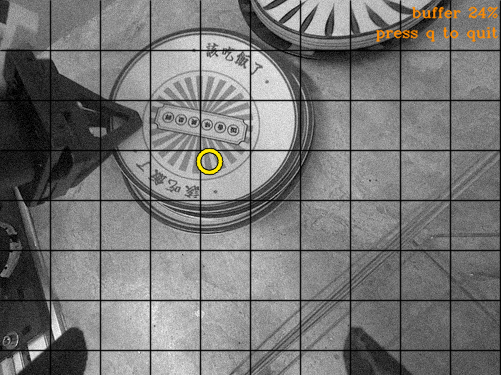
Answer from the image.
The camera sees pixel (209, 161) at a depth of 27.1 cm.
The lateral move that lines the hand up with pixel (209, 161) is 0.2 cm left.
